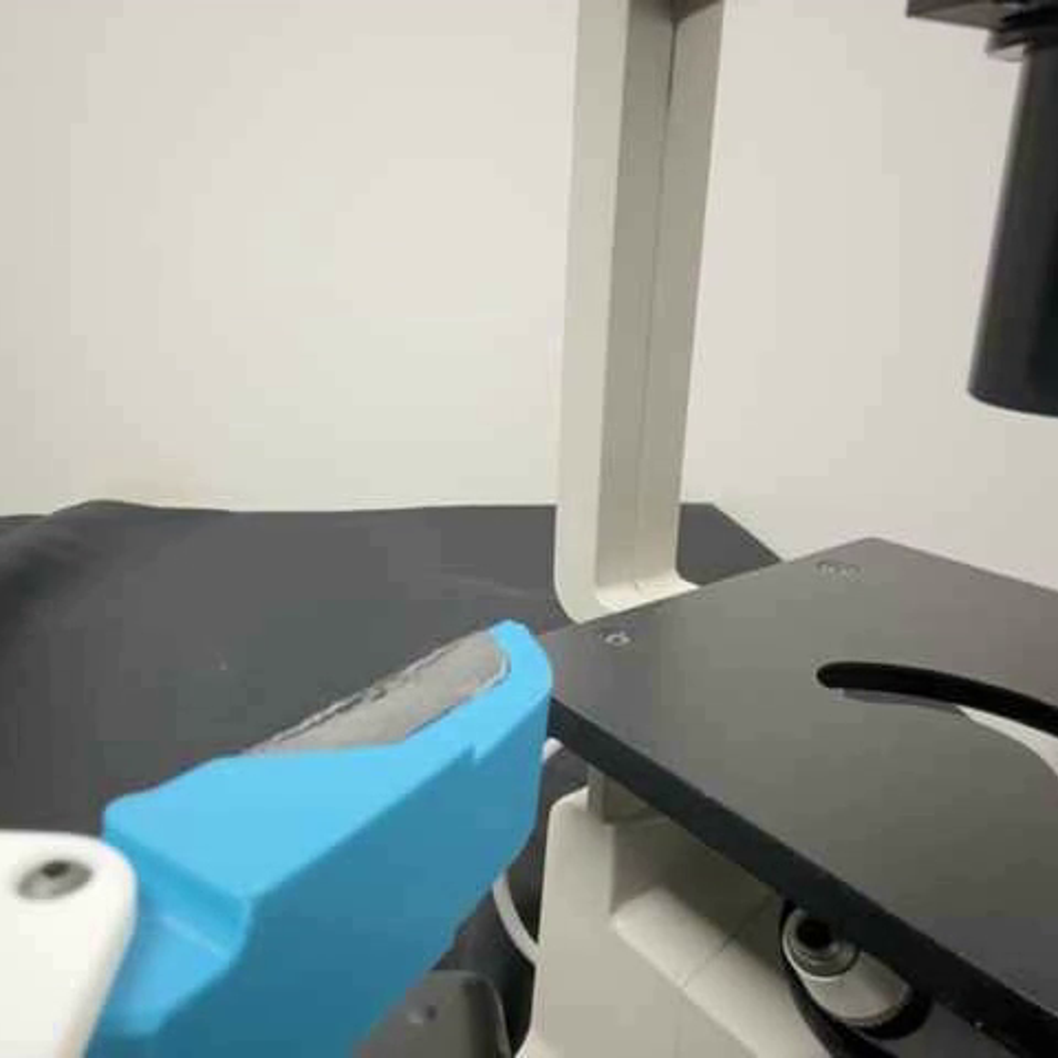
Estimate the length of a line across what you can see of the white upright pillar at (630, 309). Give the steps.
Real size ≈ 4.4 cm
Edges: (565, 305), (695, 313)
Size in the image = √((695 - 565)² + (313 - 305)²) = 130 px
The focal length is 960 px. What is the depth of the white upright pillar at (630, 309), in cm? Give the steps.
Distance from the camera = focal length × real size / size in the image = 960 × 4.4 / 130 = 32.5 cm
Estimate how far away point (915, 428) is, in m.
0.94
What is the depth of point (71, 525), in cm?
95.4
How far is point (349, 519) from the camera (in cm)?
102.4
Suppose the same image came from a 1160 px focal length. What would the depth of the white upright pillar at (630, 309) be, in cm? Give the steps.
Distance from the camera = focal length × real size / size in the image = 1160 × 4.4 / 130 = 39.3 cm
